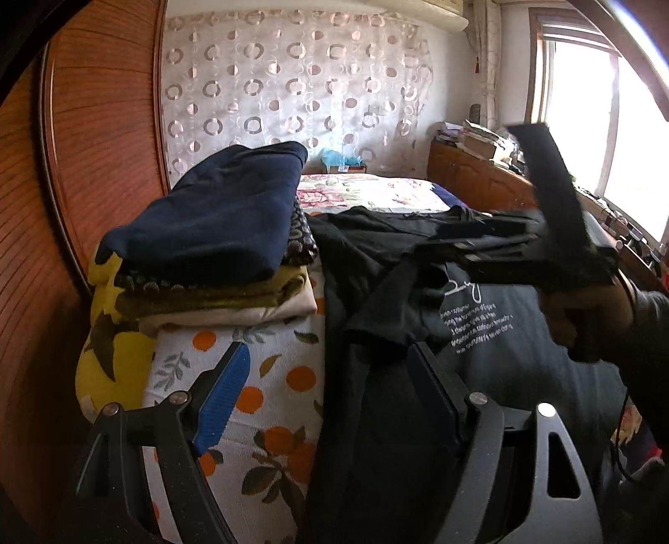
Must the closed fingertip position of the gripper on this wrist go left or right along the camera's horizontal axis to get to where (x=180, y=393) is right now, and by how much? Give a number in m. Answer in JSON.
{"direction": "left", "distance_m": 0.050}

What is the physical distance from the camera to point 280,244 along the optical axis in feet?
0.597

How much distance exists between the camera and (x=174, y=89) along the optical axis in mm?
1227

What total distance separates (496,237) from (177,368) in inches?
10.43

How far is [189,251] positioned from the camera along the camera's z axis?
0.155m

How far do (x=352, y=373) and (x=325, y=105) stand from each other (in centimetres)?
202.5

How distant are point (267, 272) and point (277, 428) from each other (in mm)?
100

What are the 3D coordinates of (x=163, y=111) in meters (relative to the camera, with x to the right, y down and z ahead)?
(-1.211, -1.263, 1.306)

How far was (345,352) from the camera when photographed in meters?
0.167

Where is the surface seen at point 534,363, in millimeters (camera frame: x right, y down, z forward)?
(190, 73, 175)

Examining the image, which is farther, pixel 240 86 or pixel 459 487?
pixel 240 86

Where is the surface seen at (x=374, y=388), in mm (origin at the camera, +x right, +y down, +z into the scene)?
(29, 67, 155)

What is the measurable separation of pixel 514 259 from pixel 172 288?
0.803 feet

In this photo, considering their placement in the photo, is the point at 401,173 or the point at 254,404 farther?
the point at 401,173

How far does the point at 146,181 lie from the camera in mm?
770

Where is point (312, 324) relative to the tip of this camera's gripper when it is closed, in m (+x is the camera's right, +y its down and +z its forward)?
(-0.012, -0.002, 0.074)

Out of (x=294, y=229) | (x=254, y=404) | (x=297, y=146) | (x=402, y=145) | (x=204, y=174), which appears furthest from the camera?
(x=402, y=145)

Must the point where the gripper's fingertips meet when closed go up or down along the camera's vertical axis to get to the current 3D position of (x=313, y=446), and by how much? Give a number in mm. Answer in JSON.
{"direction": "down", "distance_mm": 61}

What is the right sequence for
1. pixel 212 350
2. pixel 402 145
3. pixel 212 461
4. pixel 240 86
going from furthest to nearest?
pixel 402 145
pixel 240 86
pixel 212 350
pixel 212 461

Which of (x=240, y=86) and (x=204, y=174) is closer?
(x=204, y=174)

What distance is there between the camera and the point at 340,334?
0.620ft

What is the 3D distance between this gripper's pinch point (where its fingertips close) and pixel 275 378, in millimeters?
57

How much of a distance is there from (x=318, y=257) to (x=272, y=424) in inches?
6.88

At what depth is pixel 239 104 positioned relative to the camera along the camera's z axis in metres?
1.469

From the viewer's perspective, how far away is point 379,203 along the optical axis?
1.113 metres

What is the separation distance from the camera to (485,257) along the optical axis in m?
0.161

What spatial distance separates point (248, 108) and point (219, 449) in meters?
2.011
